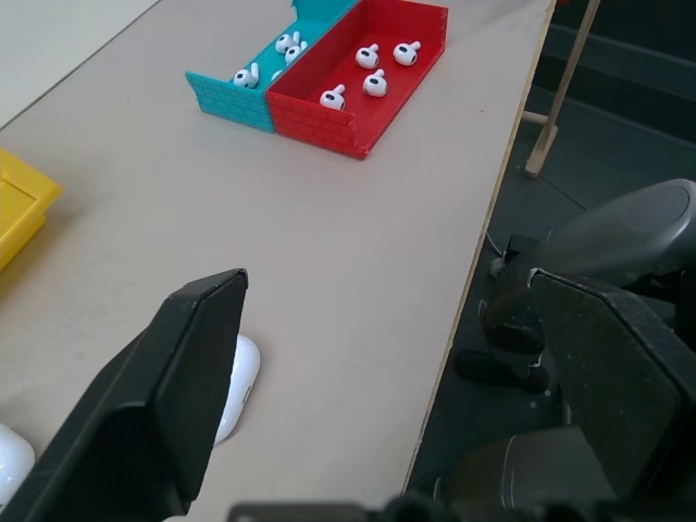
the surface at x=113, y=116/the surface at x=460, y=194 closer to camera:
surface at x=460, y=194
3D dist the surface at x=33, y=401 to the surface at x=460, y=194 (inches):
10
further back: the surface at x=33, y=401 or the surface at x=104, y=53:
surface at x=104, y=53
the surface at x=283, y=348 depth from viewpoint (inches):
9
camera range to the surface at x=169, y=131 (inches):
12
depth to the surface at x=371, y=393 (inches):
8
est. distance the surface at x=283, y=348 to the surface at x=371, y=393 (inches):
2
